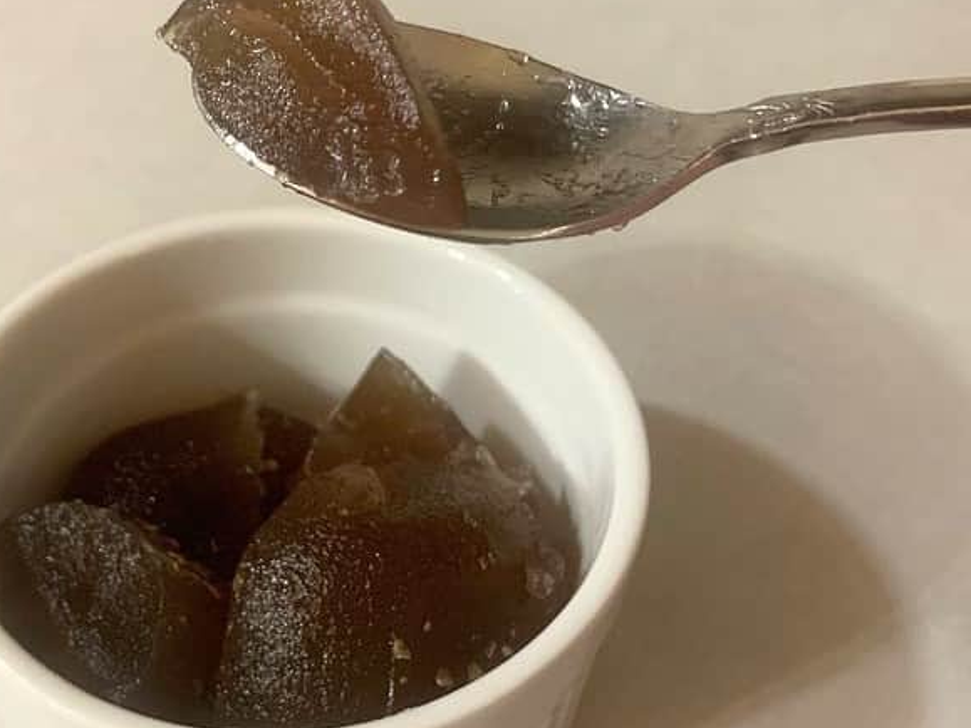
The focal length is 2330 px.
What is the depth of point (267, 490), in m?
0.291
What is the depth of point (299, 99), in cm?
26.3
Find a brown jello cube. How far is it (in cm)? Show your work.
Location: (384, 591)
Opposite edges: (217, 681), (539, 514)
Size in the image = sqrt((539 - 217)**2 + (681 - 514)**2) = 363 px
Physical size ~ 4.1 cm
Depth = focal length * physical size / size in the image = 2330 * 4.1 / 363 = 26.3 cm
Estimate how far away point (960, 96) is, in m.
0.254
